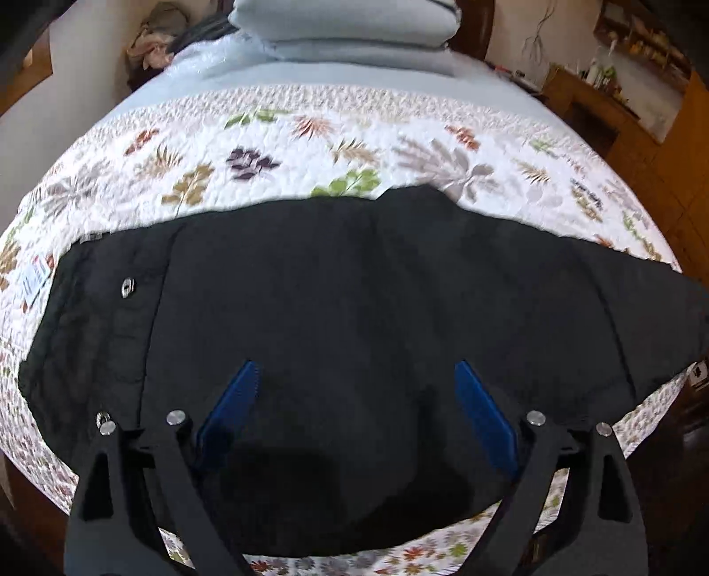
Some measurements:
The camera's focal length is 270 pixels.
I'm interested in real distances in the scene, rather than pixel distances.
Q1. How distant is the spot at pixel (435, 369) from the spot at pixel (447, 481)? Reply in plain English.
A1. Straight-line distance, the spot at pixel (447, 481) to the spot at pixel (435, 369): 64 mm.

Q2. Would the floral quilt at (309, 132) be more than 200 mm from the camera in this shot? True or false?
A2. true

